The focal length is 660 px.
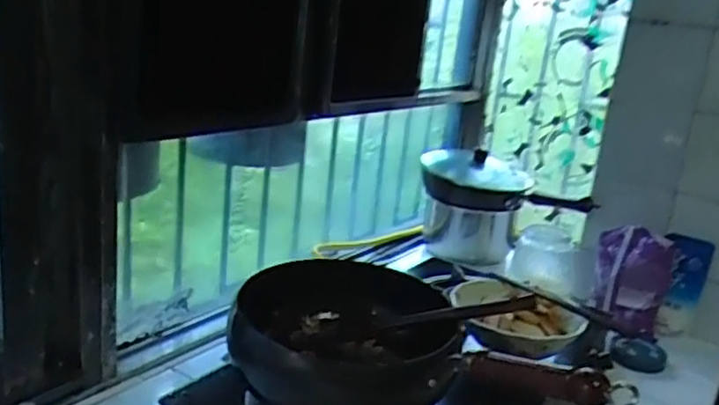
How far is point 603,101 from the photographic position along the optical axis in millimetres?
1586

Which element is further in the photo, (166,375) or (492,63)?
(492,63)

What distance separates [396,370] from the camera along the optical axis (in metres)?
0.660

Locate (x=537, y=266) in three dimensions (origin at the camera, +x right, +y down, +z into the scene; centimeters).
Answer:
(33.8, 12.1, 126.2)

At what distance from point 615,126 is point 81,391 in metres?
1.131

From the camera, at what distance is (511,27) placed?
5.684 feet

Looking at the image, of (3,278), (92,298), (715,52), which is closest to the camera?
(3,278)

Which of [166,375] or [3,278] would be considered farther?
[166,375]

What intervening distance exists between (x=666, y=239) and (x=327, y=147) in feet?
2.126

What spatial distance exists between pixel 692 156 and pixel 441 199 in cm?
48.0

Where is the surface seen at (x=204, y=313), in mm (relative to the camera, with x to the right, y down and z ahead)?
(-247, 178, 1061)

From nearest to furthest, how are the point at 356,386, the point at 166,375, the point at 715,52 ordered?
the point at 356,386, the point at 166,375, the point at 715,52

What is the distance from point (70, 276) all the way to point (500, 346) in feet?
1.764

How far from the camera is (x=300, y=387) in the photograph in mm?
655

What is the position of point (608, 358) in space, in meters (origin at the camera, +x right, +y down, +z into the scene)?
(0.375, 0.236, 1.001)

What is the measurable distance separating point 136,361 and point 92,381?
0.212 ft

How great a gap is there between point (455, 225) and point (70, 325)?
2.865 ft

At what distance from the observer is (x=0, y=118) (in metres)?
0.691

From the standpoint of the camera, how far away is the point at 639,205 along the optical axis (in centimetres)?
126.1

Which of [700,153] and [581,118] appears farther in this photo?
[581,118]

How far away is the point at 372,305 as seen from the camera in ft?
2.863

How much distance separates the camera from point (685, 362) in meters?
1.192

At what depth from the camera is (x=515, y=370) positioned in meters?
0.615
